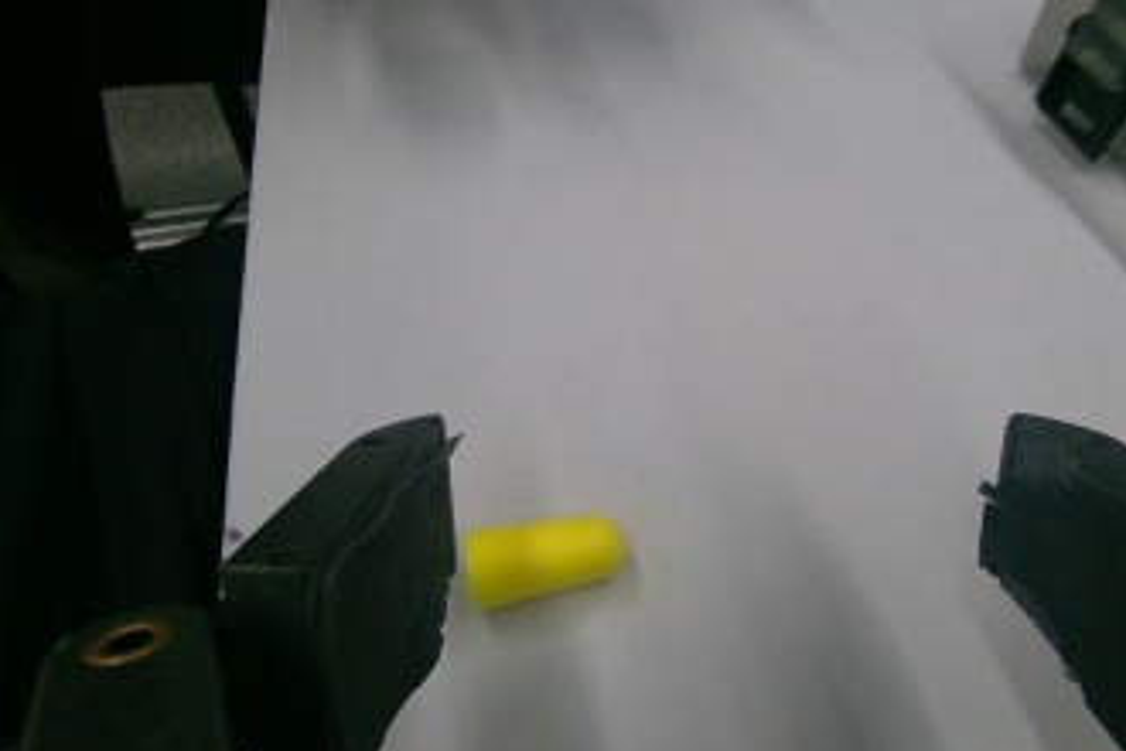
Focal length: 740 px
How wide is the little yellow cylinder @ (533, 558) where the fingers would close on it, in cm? 1.1 cm.
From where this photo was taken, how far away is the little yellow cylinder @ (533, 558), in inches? 4.4 in.
